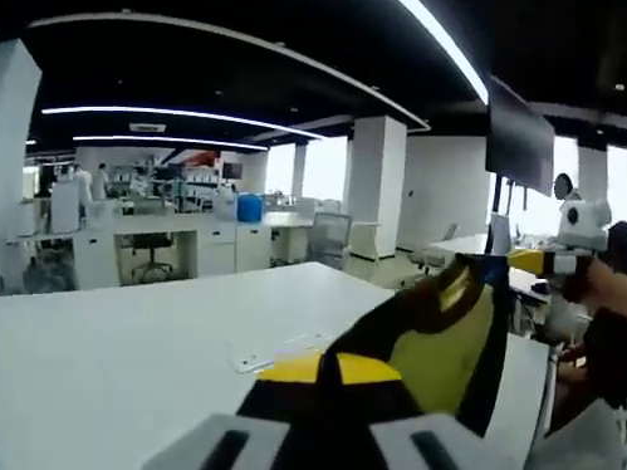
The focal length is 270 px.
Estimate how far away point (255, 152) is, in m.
6.136
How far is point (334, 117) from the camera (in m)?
4.917
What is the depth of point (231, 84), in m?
3.317
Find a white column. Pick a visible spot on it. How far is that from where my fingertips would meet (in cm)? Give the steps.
Where the fingertips would meet: pixel (320, 345), depth ≈ 12.4 cm
White column: pixel (380, 136), depth ≈ 430.8 cm
Forward = object depth - fingertip depth = 430.8 - 12.4 = 418.4 cm
Right of the fingertips ≈ 95.1 cm
Down from the fingertips ≈ -192.0 cm
Straight-line distance = √(forward² + right² + down²) = √(418.4² + 95.1² + (-192.0)²) = 470.1 cm
